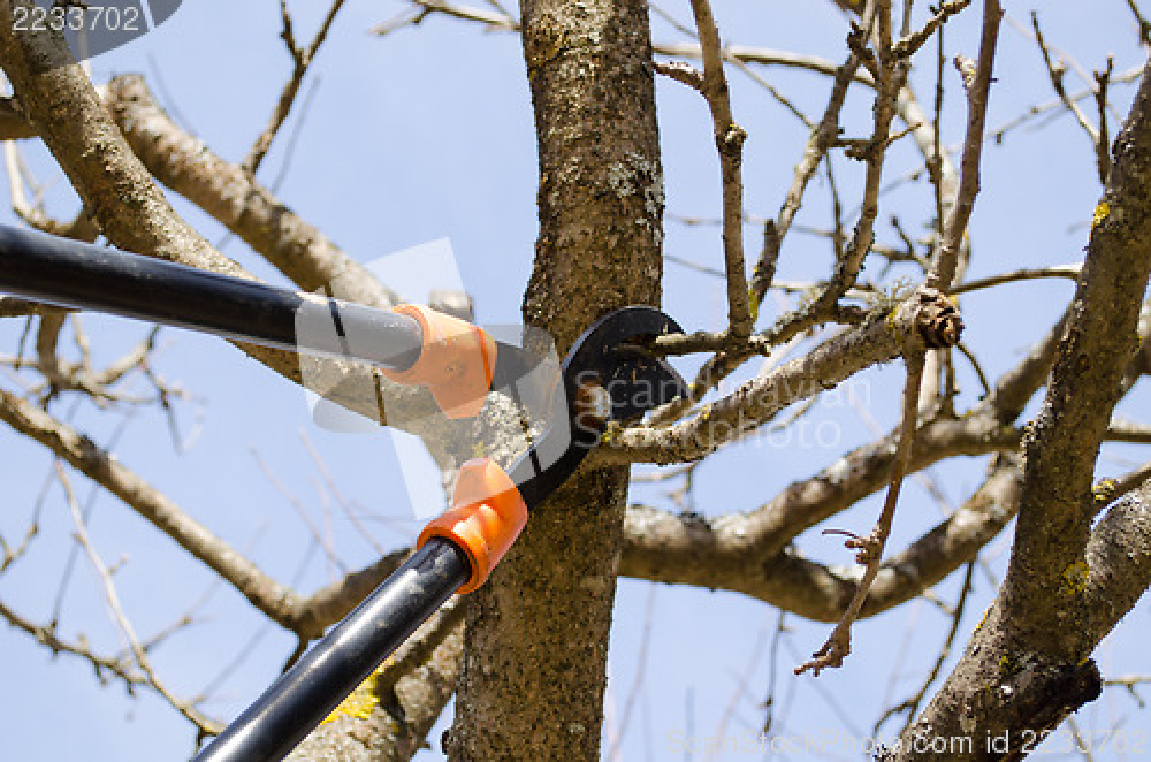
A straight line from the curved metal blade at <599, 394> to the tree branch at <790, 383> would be 122 mm long.
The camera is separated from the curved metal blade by 750 mm.
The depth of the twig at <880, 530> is 640 mm.
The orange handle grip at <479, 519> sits 672 mm from the camera.
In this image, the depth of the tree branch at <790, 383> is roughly 657 mm.
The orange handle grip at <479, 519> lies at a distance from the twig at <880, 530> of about 169 mm.
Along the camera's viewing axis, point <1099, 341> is 641 mm out.
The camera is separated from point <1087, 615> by 675 mm.
